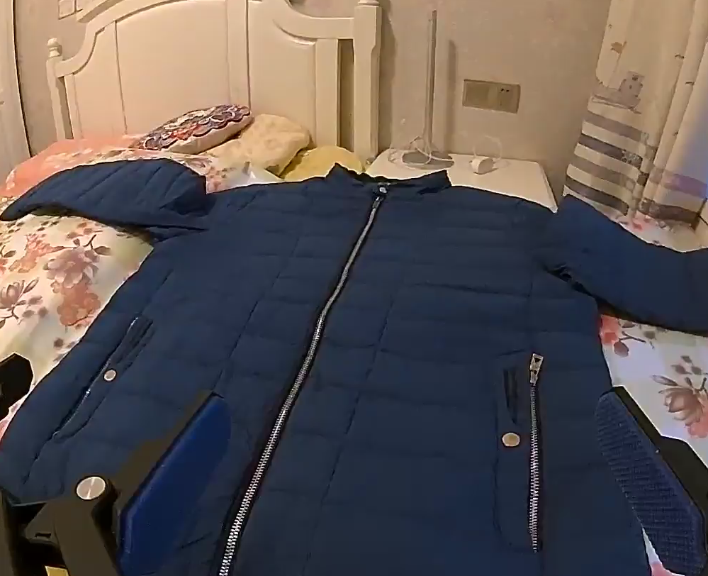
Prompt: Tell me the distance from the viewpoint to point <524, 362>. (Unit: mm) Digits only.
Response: 350

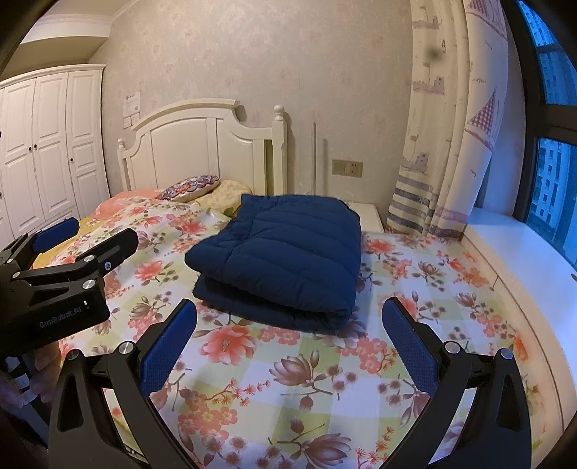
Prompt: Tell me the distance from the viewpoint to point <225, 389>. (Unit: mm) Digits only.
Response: 219

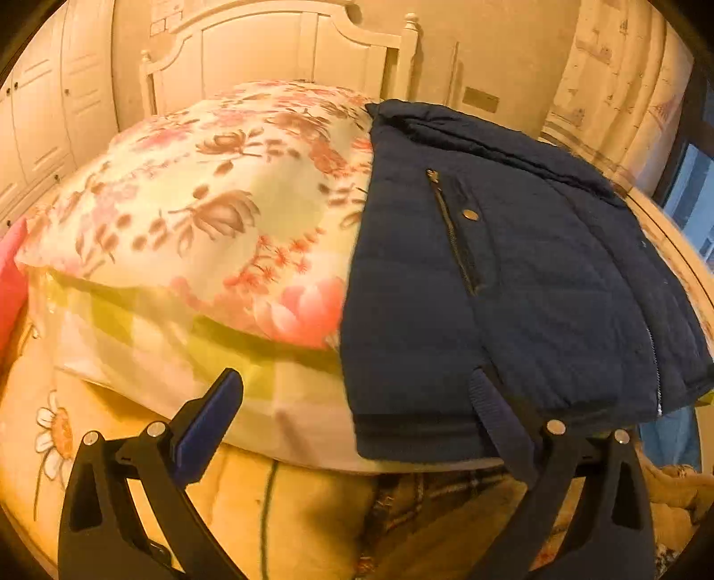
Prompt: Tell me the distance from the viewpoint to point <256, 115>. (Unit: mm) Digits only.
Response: 293

